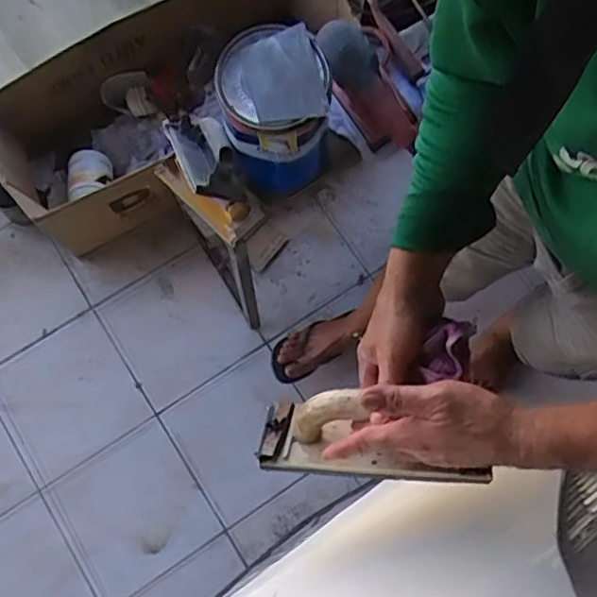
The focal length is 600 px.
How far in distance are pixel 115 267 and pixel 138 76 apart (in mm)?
450

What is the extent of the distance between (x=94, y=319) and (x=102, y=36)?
635mm

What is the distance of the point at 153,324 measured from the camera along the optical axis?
4.750 feet

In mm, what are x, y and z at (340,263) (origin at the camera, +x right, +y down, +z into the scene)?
(104, -88, 1488)

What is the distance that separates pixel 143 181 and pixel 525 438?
3.402 ft

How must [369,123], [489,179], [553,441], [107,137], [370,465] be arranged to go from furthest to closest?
[107,137] → [369,123] → [370,465] → [489,179] → [553,441]

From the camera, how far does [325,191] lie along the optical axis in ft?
4.90

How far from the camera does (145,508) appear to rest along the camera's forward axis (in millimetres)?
1372

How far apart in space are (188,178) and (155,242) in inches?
23.08

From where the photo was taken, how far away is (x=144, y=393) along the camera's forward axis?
1.42 meters

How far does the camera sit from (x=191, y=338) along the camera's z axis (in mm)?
1441

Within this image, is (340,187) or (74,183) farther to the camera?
(340,187)

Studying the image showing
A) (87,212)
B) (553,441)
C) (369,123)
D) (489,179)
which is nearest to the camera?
(553,441)

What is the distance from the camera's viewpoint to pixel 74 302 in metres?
1.45

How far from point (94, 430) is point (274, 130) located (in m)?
0.90

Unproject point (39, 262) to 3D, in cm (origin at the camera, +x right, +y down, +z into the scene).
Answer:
(-63.9, -9.0, 148.2)

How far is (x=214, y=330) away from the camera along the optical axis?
144.1 cm

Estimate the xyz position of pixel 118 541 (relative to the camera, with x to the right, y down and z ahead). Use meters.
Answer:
(-0.401, 0.542, 1.340)

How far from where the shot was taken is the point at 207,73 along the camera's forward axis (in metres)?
1.47

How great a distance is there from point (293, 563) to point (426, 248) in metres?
0.39

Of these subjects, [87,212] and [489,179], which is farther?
[87,212]

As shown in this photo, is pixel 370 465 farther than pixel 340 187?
No

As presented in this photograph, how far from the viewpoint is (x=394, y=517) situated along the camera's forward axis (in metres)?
0.66
